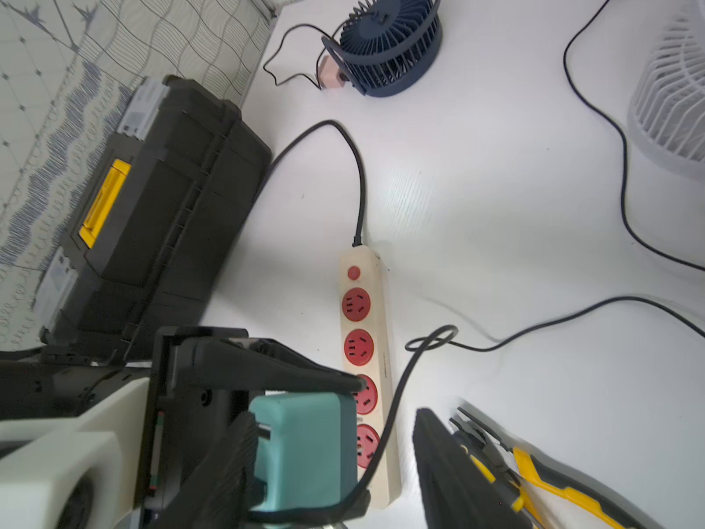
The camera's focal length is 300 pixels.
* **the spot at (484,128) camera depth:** 358mm
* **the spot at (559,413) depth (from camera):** 267mm
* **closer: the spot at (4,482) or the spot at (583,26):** the spot at (4,482)
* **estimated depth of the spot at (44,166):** 474mm
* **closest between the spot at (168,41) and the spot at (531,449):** the spot at (531,449)
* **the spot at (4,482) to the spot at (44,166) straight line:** 638mm
